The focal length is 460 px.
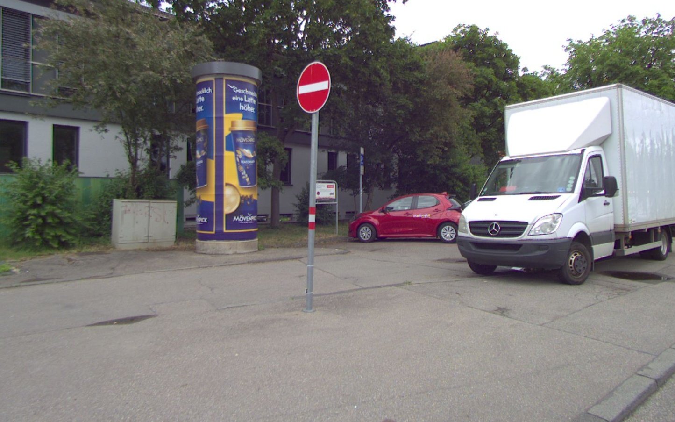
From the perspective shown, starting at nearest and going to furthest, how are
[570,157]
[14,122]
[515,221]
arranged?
[515,221]
[570,157]
[14,122]

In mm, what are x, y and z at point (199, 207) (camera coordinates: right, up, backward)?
(-3148, 73, -10520)

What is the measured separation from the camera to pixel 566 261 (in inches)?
288

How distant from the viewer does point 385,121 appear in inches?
680

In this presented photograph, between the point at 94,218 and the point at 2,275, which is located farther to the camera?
the point at 94,218

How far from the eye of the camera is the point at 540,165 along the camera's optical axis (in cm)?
957

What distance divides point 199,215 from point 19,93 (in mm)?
8321

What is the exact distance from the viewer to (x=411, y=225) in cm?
1414

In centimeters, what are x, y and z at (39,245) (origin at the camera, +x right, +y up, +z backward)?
(-670, -75, -1038)

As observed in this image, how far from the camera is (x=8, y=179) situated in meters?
11.7

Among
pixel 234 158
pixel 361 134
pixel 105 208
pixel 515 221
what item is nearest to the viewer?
pixel 515 221

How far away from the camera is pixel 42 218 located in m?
10.7

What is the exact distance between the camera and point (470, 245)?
8.12m

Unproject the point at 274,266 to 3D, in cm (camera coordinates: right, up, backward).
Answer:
(-123, -103, -902)

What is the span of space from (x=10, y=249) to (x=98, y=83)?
4.11 meters

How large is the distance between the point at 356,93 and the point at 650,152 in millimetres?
11946

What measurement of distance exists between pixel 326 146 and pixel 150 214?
13.4m

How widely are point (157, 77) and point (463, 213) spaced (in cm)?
701

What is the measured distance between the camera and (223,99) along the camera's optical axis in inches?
402

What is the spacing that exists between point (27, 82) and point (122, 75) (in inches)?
253

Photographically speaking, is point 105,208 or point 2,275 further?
point 105,208

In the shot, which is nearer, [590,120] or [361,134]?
[590,120]

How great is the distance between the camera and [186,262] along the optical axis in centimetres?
924
